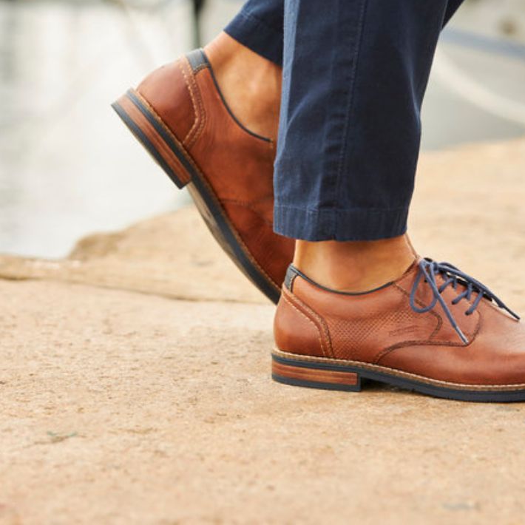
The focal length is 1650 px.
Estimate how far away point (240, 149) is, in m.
1.50
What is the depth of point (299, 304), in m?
1.41
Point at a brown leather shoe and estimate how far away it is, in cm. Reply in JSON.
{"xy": [431, 342], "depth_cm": 139.1}
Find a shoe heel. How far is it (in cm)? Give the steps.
Position in the image: (151, 136)
Opposite edges: (121, 95), (186, 184)
Size in pixels = sqrt((186 - 121)^2 + (184 - 95)^2) = 110 px
True size: about 10.0 cm
Depth = focal length * true size / size in pixels = 1650 * 10.0 / 110 = 150.0 cm
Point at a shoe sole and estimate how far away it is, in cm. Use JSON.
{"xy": [425, 385], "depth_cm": 138.0}
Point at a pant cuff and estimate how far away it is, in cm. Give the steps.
Position in the image: (339, 222)
Opposite edges: (275, 222), (406, 224)
Size in pixels = sqrt((406 - 275)^2 + (224 - 222)^2) = 131 px
True size: about 10.7 cm
Depth = focal length * true size / size in pixels = 1650 * 10.7 / 131 = 134.8 cm
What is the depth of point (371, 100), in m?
1.32
